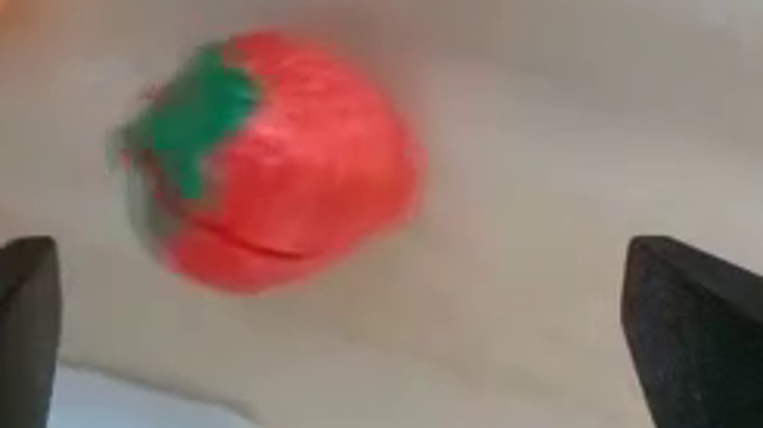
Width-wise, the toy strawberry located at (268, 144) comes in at 0.044 metres.
